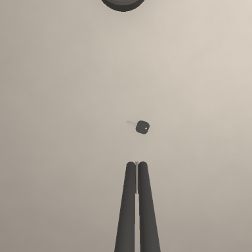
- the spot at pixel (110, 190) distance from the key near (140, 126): 14.4 cm.
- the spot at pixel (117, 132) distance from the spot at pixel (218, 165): 20.7 cm.
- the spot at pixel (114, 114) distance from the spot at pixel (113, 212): 20.1 cm.
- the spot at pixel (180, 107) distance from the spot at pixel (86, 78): 17.6 cm.
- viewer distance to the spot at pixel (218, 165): 28.4 cm.
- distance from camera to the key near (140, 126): 27.5 cm.
